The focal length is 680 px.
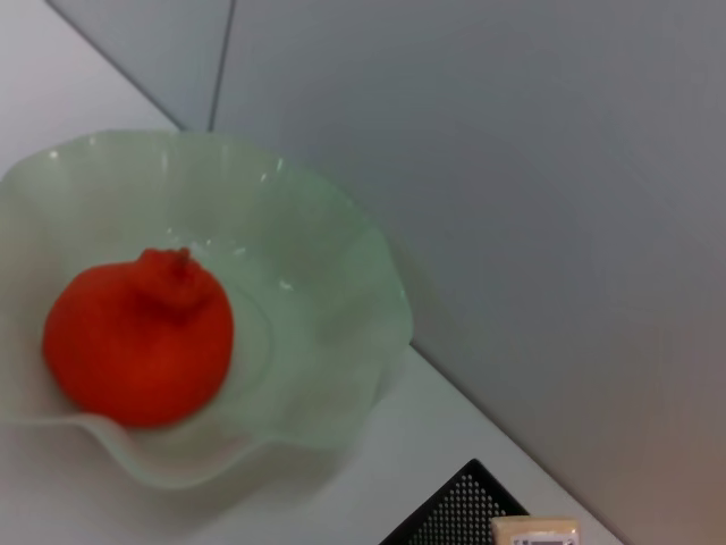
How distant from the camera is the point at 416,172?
0.372m

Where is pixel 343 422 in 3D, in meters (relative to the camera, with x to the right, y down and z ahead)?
(-0.013, 0.067, 0.311)

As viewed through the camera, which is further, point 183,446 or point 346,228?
point 346,228

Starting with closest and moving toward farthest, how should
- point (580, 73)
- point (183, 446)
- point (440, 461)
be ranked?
point (580, 73) → point (183, 446) → point (440, 461)

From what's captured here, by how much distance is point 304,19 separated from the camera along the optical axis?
38.2 centimetres

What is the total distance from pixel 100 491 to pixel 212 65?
27.3 cm

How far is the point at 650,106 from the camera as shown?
280mm

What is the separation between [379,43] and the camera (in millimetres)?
355

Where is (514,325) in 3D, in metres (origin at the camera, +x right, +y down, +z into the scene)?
(0.077, 0.027, 0.369)

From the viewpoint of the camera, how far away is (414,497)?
1.142 ft

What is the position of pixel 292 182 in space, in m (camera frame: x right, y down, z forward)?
(-0.047, -0.056, 0.414)

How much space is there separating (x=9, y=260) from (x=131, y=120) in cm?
19.2

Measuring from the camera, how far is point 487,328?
0.382 m

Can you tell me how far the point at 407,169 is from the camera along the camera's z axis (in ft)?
1.232

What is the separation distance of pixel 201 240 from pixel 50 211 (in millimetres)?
88

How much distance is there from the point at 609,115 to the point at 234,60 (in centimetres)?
24.3

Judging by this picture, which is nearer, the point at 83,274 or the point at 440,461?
the point at 83,274

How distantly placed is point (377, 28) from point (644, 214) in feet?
0.528

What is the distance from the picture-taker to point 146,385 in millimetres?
304

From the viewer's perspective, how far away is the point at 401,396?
0.390 m

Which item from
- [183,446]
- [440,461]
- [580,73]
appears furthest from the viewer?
[440,461]

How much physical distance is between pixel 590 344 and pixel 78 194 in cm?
27.6

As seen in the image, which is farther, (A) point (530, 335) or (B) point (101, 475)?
(A) point (530, 335)
